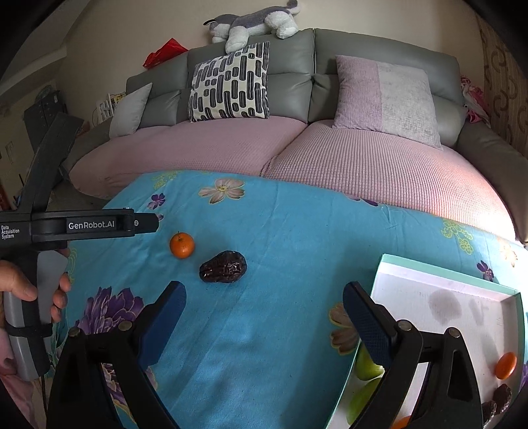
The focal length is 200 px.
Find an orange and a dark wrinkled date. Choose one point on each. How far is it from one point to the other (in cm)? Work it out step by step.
Orange: at (182, 243), depth ≈ 25.2 cm
Dark wrinkled date: at (228, 265), depth ≈ 21.3 cm
Gap across the image ≈ 7.2 cm
Depth gap = 25.2 - 21.3 = 3.9 cm
Distance = sqrt(gap across the image^2 + depth gap^2) = sqrt(7.2^2 + 3.9^2) = 8.2 cm
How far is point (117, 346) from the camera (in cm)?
5.1
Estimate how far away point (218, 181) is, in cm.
38.3
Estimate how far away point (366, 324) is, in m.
0.077
